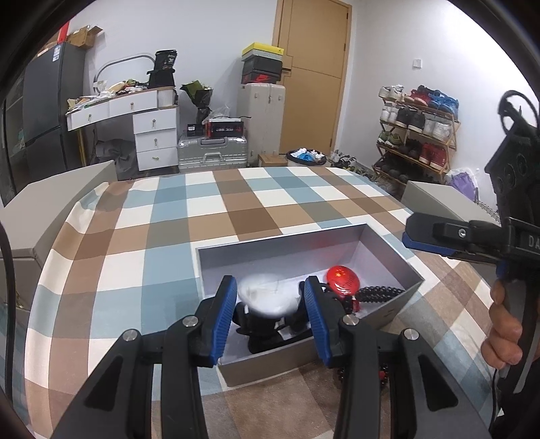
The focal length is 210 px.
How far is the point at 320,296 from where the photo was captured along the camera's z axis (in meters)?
0.097

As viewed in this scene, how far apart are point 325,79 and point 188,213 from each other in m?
2.313

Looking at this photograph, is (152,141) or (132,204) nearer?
(132,204)

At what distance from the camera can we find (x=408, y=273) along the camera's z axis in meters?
0.167

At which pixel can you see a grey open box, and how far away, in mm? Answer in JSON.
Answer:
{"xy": [388, 249], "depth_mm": 191}

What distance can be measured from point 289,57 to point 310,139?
98.3 centimetres

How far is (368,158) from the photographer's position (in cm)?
189.4

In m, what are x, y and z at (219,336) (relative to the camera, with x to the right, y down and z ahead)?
(-0.021, 0.043, 0.075)

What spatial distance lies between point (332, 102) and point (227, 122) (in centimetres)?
144.8

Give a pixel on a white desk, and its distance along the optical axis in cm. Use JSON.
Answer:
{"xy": [135, 111], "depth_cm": 107.5}

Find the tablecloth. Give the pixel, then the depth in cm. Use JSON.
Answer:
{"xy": [235, 209], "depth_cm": 34.0}

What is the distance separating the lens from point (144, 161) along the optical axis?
1.338 meters

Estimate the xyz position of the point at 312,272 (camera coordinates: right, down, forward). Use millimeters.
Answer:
(48, 47, 232)

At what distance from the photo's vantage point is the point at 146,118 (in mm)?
1147

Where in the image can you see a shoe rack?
[418,135]

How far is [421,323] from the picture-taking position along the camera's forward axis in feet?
0.585

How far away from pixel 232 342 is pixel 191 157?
52.30 inches

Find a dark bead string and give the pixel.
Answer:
(381, 292)

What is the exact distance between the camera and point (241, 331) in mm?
137

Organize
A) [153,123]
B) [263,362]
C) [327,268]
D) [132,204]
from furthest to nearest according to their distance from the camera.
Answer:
[153,123], [132,204], [327,268], [263,362]

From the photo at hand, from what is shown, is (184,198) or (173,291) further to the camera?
(184,198)

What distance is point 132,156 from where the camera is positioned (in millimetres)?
1417
